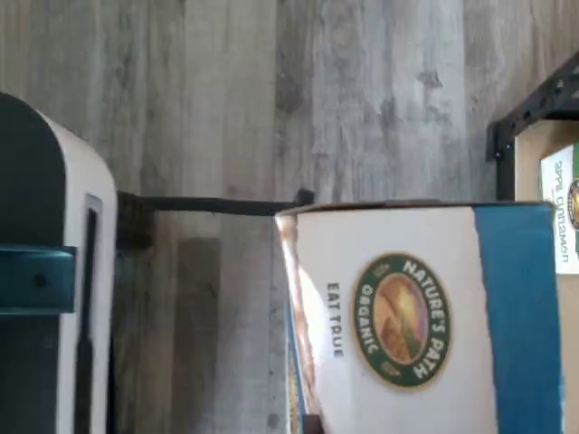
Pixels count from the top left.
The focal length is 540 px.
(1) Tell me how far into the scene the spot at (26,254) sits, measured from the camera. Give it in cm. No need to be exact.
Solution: 35 cm.
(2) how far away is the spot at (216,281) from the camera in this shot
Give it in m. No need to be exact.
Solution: 0.69 m.
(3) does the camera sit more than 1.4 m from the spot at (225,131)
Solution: Nope.
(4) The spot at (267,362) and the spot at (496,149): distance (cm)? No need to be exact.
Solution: 38 cm.
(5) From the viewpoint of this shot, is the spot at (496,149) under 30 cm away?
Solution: Nope.
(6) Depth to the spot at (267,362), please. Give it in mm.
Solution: 677 mm.
